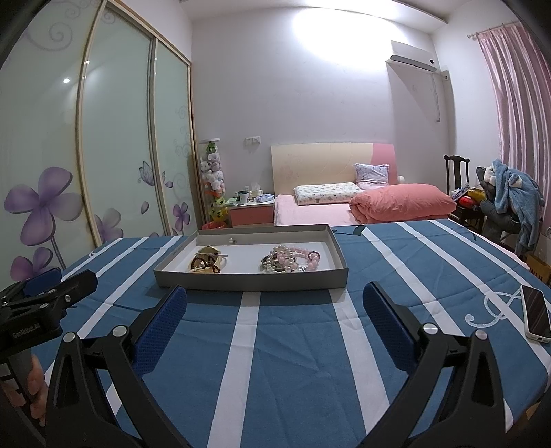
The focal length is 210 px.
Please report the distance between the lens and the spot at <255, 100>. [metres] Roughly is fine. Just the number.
2.11
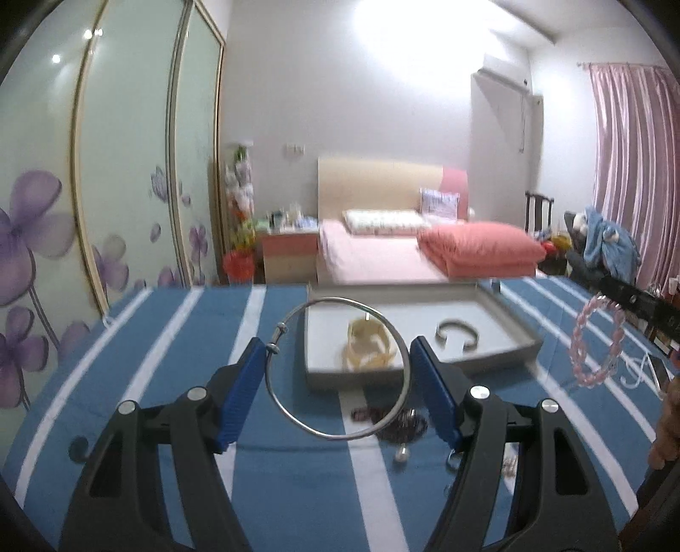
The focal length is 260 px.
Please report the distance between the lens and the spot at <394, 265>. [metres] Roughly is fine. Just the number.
1.43
